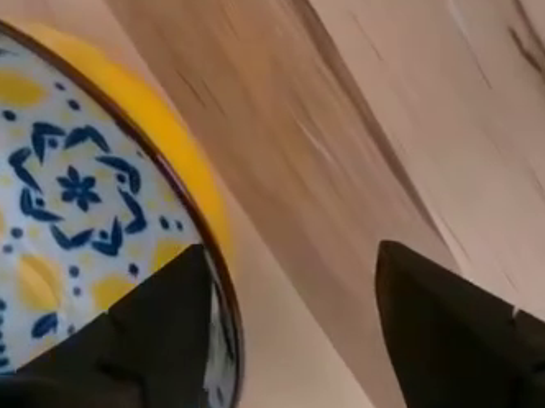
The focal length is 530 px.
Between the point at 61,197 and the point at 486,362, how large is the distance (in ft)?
0.367

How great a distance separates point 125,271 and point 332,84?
0.074 meters

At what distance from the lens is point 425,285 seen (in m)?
0.084

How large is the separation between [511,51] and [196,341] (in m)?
0.088

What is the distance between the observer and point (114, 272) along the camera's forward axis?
14.5 cm

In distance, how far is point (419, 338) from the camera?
0.280ft

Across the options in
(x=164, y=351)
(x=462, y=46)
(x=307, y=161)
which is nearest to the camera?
(x=164, y=351)

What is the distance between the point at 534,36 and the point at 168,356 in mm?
97

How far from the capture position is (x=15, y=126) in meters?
0.132

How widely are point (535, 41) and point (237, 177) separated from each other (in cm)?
7.8

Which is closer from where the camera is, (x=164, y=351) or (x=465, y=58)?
(x=164, y=351)

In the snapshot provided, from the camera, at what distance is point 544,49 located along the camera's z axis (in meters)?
0.112

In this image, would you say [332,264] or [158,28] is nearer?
[158,28]

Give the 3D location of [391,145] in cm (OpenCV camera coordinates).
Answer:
(2.9, -1.4, 13.0)

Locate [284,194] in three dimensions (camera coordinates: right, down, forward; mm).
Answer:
(3, -3, 145)

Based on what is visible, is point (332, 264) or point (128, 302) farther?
point (332, 264)

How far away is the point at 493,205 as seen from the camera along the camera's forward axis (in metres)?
0.132

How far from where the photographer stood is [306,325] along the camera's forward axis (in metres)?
0.165

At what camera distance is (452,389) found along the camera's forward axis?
0.251ft

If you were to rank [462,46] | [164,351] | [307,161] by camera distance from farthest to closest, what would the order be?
1. [307,161]
2. [462,46]
3. [164,351]

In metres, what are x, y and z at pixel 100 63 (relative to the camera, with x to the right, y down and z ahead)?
(-0.042, -0.035, 0.128)

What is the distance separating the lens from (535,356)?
6.3cm
